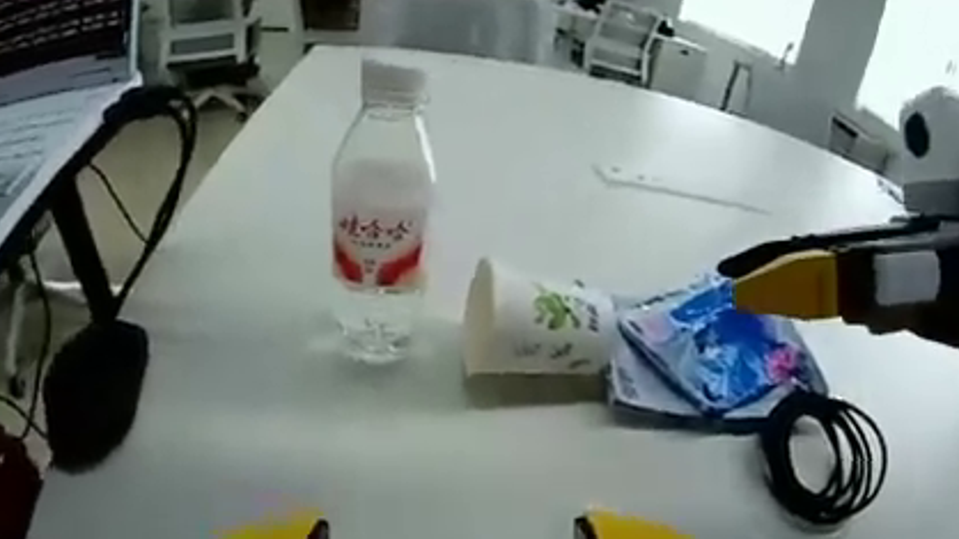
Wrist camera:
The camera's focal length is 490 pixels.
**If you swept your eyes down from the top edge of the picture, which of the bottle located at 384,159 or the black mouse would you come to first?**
the bottle

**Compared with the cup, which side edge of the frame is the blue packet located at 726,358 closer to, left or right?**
right

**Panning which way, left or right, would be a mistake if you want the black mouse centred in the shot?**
right

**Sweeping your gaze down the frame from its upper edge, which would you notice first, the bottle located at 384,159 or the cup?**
the bottle

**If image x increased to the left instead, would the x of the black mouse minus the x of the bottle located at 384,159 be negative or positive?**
positive

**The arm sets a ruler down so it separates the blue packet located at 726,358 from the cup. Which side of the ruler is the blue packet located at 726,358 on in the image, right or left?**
right

